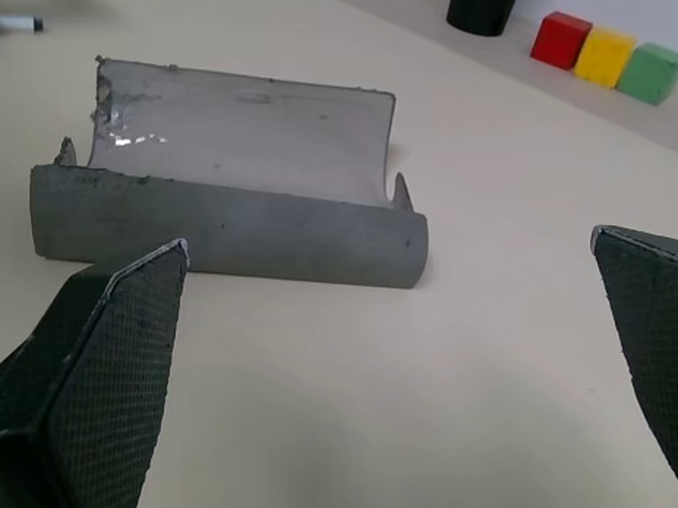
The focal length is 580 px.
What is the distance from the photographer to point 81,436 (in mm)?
63

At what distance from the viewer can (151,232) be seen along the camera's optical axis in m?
0.22

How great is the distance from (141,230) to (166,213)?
0.50 inches

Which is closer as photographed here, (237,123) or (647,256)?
(647,256)

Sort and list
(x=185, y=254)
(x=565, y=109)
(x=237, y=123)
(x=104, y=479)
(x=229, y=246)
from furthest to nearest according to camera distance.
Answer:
1. (x=565, y=109)
2. (x=237, y=123)
3. (x=229, y=246)
4. (x=185, y=254)
5. (x=104, y=479)

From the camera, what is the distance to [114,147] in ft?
0.93

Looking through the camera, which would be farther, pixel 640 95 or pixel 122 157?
pixel 640 95

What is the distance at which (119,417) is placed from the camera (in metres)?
0.07

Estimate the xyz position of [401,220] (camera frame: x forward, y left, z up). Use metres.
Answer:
(0.239, -0.026, 0.014)

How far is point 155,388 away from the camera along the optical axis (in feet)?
0.28

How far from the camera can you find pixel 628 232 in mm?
94

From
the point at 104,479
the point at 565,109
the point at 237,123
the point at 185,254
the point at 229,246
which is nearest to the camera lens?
the point at 104,479

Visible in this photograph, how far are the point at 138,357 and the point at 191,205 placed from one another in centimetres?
14.8

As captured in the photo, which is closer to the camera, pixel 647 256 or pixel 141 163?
pixel 647 256

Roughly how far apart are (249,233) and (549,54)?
1.420ft

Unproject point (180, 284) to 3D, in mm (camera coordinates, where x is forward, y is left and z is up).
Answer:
(98, 26, -5)

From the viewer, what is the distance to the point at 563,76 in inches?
20.66

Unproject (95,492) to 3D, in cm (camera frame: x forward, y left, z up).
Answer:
(6.6, 2.7, -2.7)

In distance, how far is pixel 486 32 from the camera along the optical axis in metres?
0.58

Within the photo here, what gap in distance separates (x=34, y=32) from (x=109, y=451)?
1.312 ft

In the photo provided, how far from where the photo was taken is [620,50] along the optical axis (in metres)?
0.51

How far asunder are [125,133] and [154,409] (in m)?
0.23

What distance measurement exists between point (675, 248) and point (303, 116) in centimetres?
23.6
